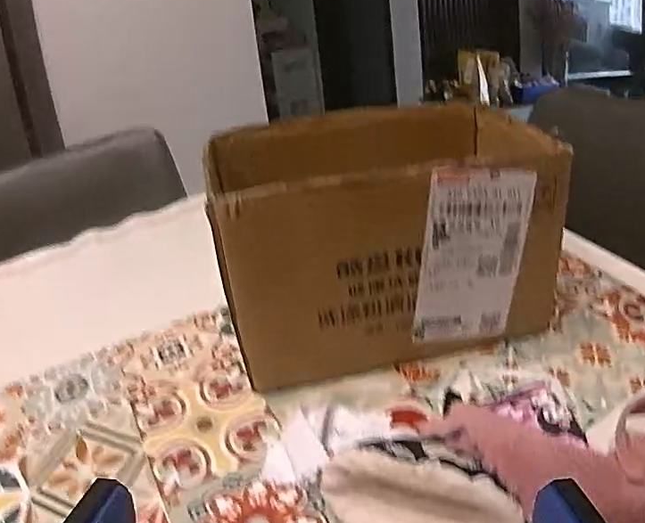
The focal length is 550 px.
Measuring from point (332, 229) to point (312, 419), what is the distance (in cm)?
11.7

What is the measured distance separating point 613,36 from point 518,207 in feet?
11.332

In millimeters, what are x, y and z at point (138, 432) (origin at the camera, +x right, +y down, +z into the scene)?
(-128, 116, 351)

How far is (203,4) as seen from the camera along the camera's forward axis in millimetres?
1363

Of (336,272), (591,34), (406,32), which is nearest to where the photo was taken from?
(336,272)

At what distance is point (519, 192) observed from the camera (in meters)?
0.330

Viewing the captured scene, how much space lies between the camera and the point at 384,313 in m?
0.354

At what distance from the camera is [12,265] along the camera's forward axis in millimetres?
631

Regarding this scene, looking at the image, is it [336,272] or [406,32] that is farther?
[406,32]

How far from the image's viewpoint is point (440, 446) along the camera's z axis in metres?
0.271

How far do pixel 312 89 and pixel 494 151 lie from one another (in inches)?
135.28

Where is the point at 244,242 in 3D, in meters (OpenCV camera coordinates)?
(-0.044, -0.011, 0.312)

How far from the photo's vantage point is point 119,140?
0.726 meters

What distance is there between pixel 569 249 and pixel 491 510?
13.88 inches

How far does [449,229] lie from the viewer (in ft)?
1.092

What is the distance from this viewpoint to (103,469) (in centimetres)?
32.4

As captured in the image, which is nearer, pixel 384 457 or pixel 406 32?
pixel 384 457

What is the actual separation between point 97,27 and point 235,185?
1120 mm

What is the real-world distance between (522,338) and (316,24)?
349.6 centimetres

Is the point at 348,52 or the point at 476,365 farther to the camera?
the point at 348,52

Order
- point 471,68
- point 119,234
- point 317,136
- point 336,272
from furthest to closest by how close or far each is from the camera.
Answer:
1. point 471,68
2. point 119,234
3. point 317,136
4. point 336,272

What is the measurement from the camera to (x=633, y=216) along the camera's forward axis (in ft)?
1.748

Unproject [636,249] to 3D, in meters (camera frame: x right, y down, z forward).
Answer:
(0.338, -0.022, 0.526)
